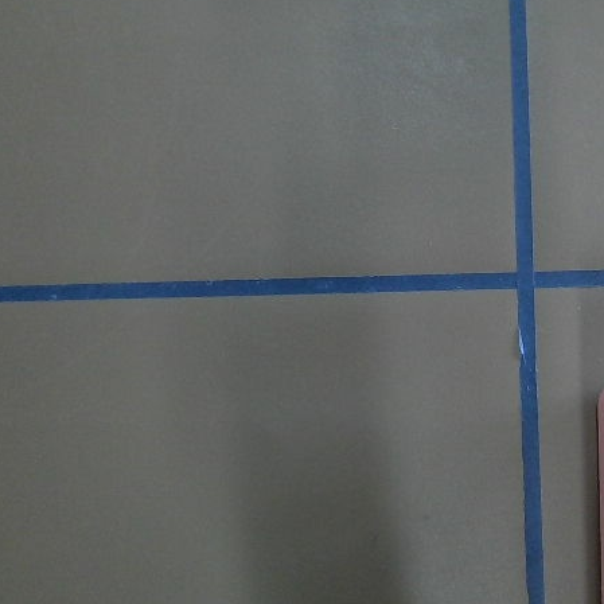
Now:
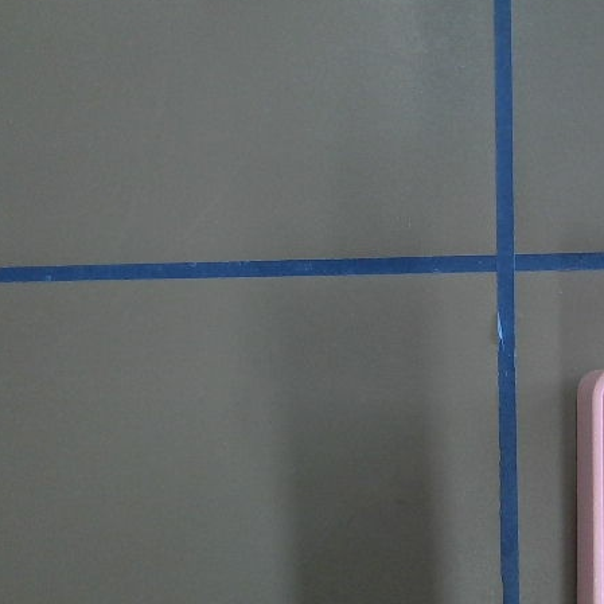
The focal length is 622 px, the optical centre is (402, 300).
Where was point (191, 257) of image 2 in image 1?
[207, 275]
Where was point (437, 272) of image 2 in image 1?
[459, 289]
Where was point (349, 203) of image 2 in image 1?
[369, 221]
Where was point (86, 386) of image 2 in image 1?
[95, 409]
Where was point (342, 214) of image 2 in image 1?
[362, 232]
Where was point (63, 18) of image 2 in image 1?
[67, 28]
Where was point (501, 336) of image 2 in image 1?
[522, 352]
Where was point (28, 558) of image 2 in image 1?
[33, 592]
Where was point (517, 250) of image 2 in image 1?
[536, 268]
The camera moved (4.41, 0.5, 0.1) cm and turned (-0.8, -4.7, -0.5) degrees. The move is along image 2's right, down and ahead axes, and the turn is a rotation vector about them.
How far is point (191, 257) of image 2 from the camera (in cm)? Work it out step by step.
Match in image 1: (207, 275)
Lens distortion: small
With the camera's turn undone = (207, 275) rotated by (0.8, 4.7, 0.5) degrees = (262, 265)
Disparity in x = 262 - 191 = 71 px
Pixels from centre = 262 - 402 = -140 px
Depth = (focal length * move right - pixels from centre * move ahead) / disparity = (622 * 4.41 - (-140) * 0.1) / 71 = (2743.02 - (-14)) / 71 = 2757.02 / 71 = 38.8 cm
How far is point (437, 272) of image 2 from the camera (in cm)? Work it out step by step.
Match in image 1: (459, 289)
Lens distortion: small
With the camera's turn undone = (459, 289) rotated by (0.8, 4.7, 0.5) degrees = (511, 281)
Disparity in x = 511 - 437 = 74 px
Pixels from centre = 511 - 402 = 109 px
Depth = (focal length * move right - pixels from centre * move ahead) / disparity = (622 * 4.41 - 109 * 0.1) / 74 = (2743.02 - 10.9) / 74 = 2732.12 / 74 = 36.9 cm
